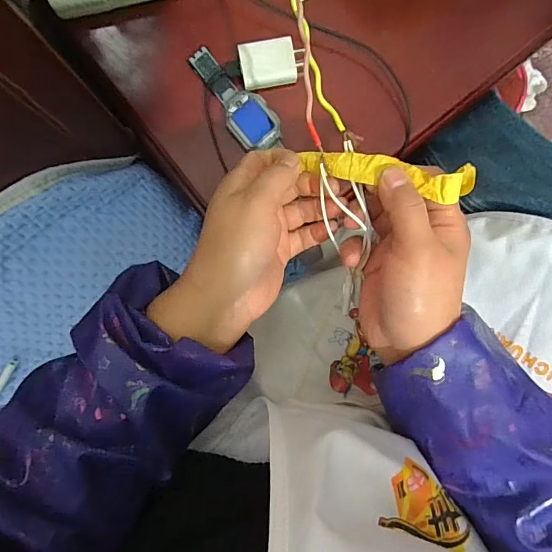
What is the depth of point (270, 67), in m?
0.408
